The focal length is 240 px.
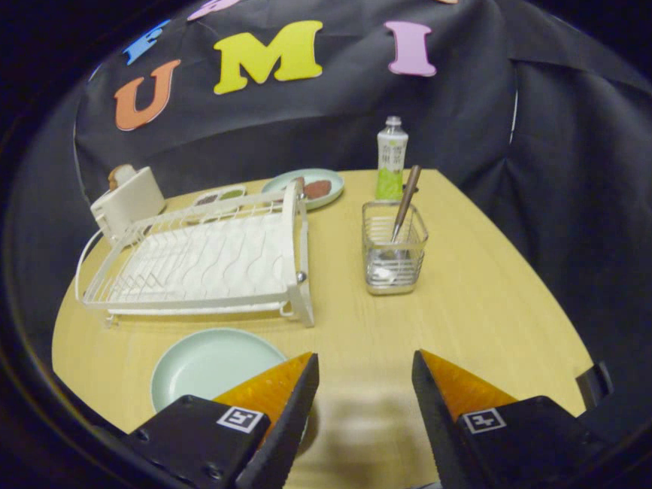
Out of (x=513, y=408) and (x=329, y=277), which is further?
(x=329, y=277)

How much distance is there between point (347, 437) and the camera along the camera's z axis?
0.484 feet

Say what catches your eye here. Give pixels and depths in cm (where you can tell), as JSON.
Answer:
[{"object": "bottle", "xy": [391, 159], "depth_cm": 43.5}, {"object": "wooden table", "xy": [483, 315], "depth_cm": 25.3}, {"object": "small tray", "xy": [219, 198]}, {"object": "dish rack", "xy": [201, 262], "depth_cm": 38.9}, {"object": "white box", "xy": [128, 202]}, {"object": "pale green plate", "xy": [206, 365], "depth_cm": 22.5}]

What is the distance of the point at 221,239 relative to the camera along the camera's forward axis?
0.439 meters

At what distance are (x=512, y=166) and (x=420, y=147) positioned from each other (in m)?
0.397

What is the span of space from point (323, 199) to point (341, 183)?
112mm

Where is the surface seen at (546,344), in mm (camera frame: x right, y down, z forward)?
(278, 145, 186)

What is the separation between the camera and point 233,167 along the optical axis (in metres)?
0.752

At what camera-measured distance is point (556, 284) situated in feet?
1.762

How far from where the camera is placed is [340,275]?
0.348m

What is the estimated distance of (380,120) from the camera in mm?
678

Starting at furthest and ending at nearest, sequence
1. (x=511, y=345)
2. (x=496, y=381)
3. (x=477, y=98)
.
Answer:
(x=477, y=98), (x=511, y=345), (x=496, y=381)

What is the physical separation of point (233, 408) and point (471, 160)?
1000 mm

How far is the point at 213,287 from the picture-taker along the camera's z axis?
32.9 centimetres

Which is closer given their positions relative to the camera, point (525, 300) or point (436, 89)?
point (525, 300)

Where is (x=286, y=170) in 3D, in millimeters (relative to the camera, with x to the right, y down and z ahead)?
(-142, -287, 782)

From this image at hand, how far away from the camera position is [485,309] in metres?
0.261

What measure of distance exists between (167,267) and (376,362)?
409mm
